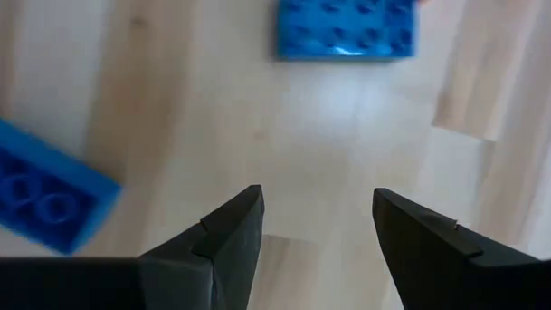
Query: How deep is the blue block at pixel (57, 196) relative to the fingertips, in the gripper's pointing direction?
Result: 0.5 in
Query: L/R offset to the blue block at pixel (57, 196) from the tips?
Result: 4.4 in left
